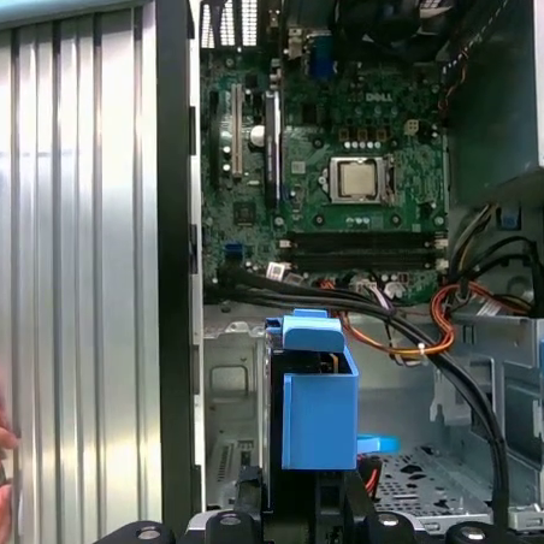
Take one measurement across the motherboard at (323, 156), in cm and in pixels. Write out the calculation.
Actual size ~ 22.5 cm
Edges: (323, 31), (323, 278)
Size in pixels = 278 - 31 = 247 px
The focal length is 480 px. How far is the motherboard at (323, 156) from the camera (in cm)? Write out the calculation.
Depth = focal length * actual size / size in pixels = 480 * 22.5 / 247 = 43.7 cm
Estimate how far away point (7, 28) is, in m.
0.457
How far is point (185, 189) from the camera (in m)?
0.296
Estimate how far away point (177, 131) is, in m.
0.297
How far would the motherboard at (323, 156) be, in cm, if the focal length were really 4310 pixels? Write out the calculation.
Depth = focal length * actual size / size in pixels = 4310 * 22.5 / 247 = 392.6 cm
